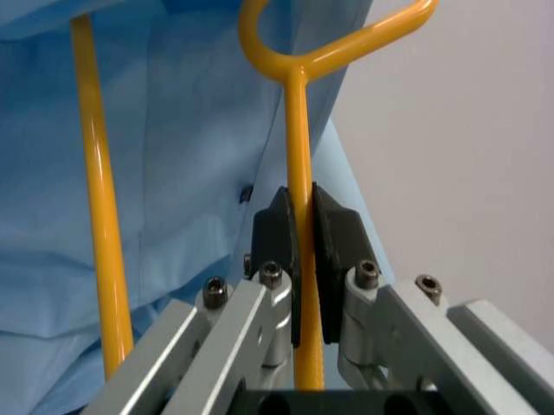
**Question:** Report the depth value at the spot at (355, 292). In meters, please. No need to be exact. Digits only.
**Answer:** 0.09

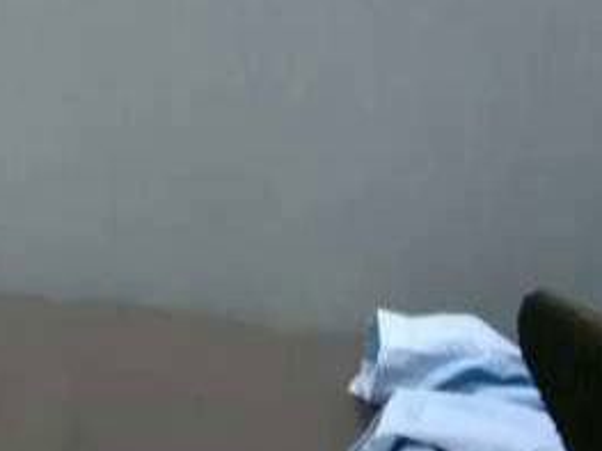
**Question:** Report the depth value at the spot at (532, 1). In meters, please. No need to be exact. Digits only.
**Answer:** 0.77

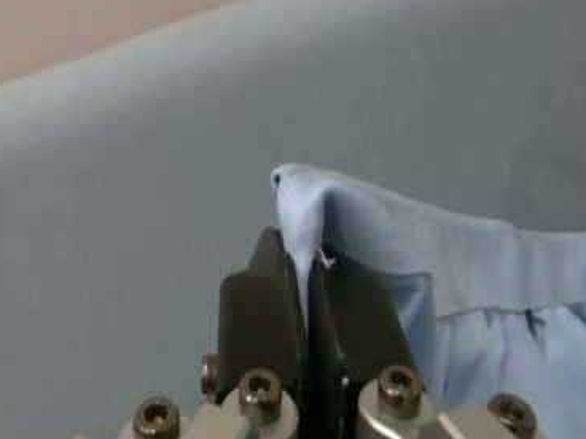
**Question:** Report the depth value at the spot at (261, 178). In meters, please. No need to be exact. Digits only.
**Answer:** 0.45

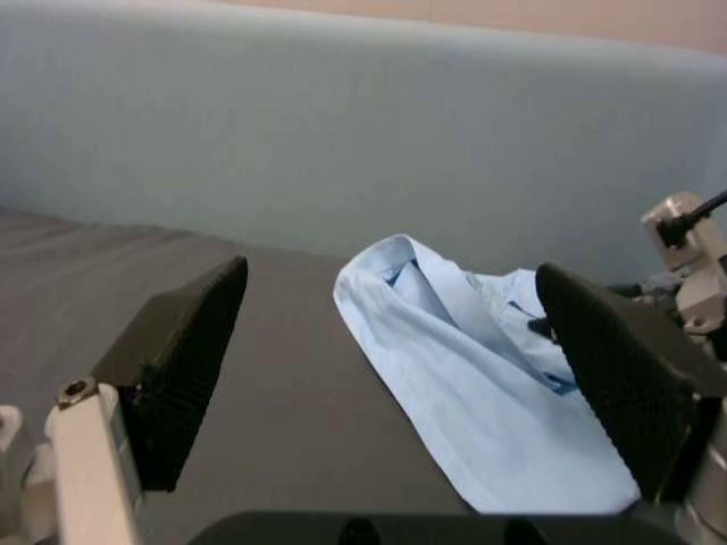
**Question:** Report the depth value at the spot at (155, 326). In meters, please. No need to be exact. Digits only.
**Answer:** 0.09

